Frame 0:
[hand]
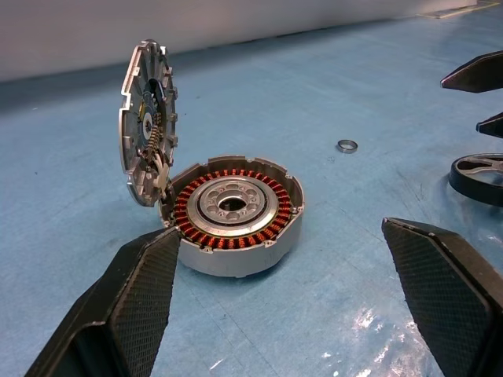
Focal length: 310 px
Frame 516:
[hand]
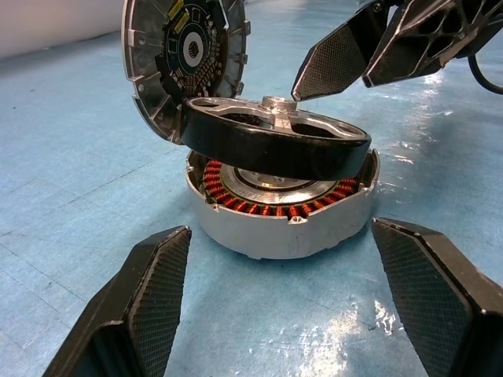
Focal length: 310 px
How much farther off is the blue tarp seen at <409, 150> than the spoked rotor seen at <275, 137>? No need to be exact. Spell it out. eleven centimetres
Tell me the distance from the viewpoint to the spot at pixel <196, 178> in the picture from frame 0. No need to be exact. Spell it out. twenty-three centimetres
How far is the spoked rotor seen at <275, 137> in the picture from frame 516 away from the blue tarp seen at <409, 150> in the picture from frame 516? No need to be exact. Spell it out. fifteen centimetres
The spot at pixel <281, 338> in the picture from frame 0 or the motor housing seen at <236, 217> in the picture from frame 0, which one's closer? the spot at pixel <281, 338> in the picture from frame 0
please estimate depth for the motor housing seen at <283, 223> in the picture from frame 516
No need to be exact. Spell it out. eleven centimetres
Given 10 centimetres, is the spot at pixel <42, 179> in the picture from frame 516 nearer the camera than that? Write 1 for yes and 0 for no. 0
